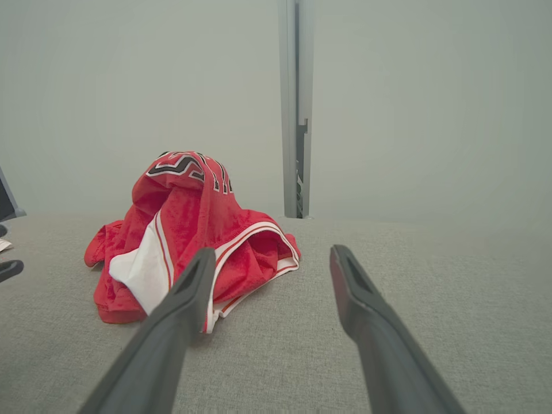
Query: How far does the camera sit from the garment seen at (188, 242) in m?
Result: 0.262
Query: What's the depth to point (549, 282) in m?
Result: 0.315
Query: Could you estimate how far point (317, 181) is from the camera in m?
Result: 0.755
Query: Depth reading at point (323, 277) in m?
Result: 0.316
